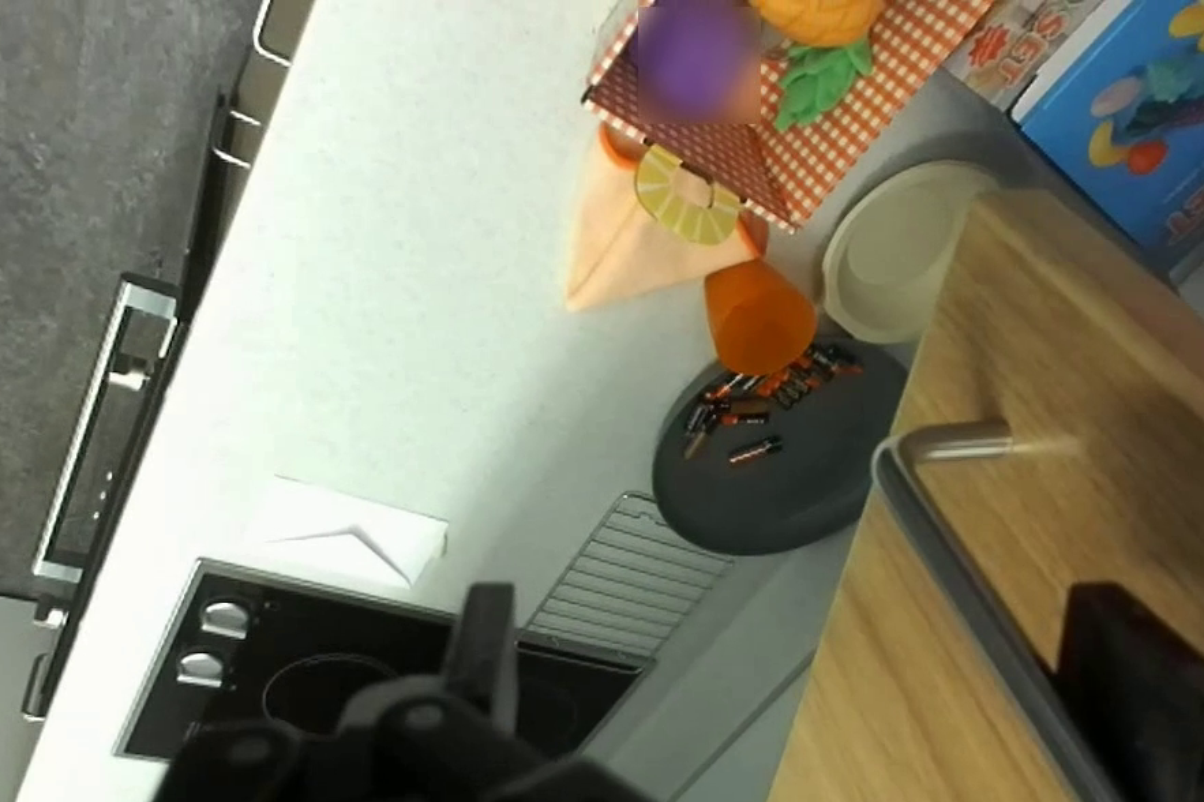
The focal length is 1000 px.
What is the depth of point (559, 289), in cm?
78.8
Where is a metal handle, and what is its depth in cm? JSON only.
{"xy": [1054, 727], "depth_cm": 14.8}
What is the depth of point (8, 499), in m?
1.901
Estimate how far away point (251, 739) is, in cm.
10.8
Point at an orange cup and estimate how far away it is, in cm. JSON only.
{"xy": [758, 308], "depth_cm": 76.0}
